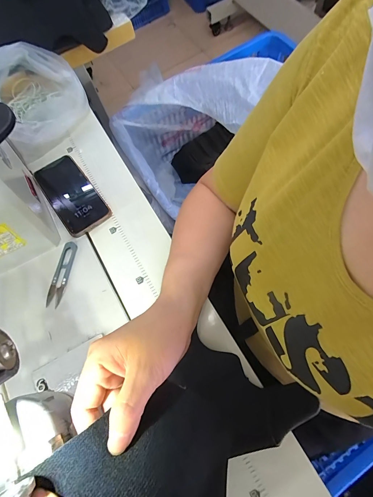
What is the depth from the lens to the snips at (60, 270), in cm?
41.2
